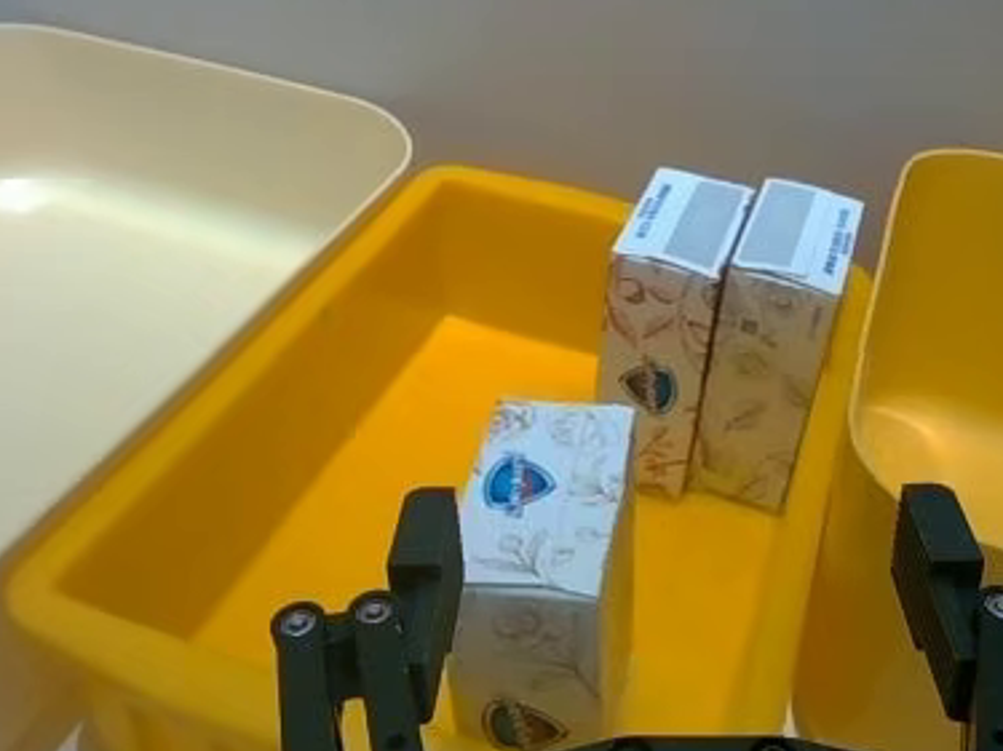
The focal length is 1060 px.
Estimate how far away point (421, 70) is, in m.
0.43
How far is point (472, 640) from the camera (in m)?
0.23
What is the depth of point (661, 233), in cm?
33.6
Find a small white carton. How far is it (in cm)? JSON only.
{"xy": [680, 231], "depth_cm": 33.9}
